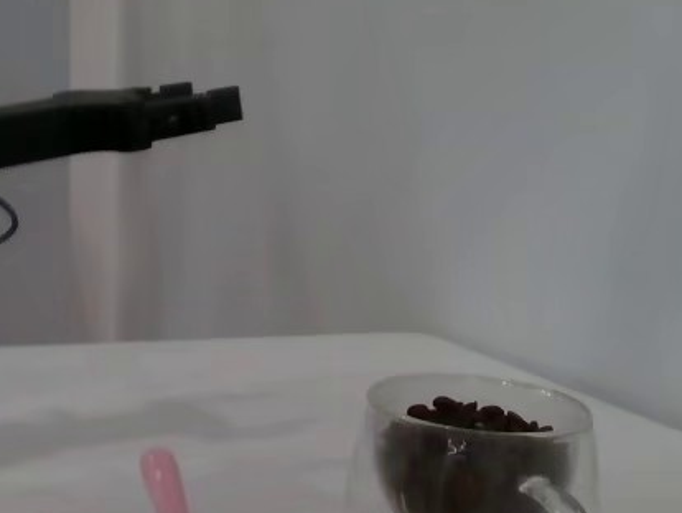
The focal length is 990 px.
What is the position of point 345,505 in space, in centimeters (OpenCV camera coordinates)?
(0.2, 12.5, 49.6)

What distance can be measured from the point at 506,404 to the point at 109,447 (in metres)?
0.249

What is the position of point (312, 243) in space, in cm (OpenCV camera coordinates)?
(-3.0, -1.4, 104.3)

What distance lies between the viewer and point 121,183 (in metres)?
1.505

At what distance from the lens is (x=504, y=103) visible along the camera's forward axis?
0.783 m

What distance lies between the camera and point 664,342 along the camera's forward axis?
0.666 metres

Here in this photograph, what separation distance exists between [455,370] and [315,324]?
294mm

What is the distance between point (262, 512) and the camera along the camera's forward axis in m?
0.491

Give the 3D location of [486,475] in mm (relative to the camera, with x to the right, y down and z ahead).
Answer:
(56, 84, 381)

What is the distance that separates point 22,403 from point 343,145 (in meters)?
0.444

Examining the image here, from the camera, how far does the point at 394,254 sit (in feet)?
3.018

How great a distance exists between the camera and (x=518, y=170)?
77.4 cm

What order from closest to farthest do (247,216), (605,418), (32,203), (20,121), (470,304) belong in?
(20,121) → (605,418) → (470,304) → (247,216) → (32,203)

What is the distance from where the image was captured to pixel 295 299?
107.9 cm

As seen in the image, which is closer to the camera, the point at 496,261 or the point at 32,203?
the point at 496,261

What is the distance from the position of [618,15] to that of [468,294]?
10.16 inches

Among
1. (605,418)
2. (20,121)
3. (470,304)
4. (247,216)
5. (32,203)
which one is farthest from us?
(32,203)

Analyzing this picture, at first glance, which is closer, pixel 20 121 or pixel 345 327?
pixel 20 121

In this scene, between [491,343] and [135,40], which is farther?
[135,40]

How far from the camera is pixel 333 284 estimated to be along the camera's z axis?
1.011 meters

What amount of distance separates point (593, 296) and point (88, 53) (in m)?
0.962

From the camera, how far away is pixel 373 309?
95.5 centimetres

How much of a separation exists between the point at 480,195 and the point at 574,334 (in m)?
0.145
